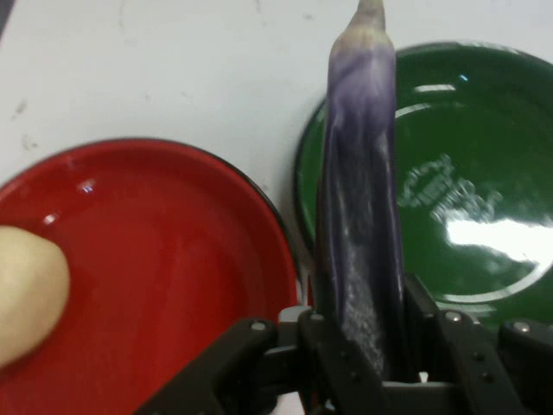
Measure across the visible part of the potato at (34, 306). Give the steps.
Real span ≈ 6.9 cm
Endpoints: (34, 235), (34, 347)
Apparent span = 347 - 235 = 112 px
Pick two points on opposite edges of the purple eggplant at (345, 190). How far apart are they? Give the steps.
Real span ≈ 2.5 cm
Endpoints: (319, 192), (395, 189)
Apparent span = √((395 - 319)² + (192 - 189)²) = 76 px
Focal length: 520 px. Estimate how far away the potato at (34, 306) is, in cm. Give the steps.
Distance = focal length × real span / apparent span = 520 × 6.9 / 112 = 32.0 cm
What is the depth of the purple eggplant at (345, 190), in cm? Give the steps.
Distance = focal length × real span / apparent span = 520 × 2.5 / 76 = 17.1 cm
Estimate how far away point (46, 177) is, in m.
0.364
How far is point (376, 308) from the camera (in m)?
0.163
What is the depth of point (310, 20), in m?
0.436
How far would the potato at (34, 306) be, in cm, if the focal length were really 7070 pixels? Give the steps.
Distance = focal length × real span / apparent span = 7070 × 6.9 / 112 = 435.6 cm
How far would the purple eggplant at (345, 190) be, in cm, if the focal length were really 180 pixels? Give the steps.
Distance = focal length × real span / apparent span = 180 × 2.5 / 76 = 5.9 cm
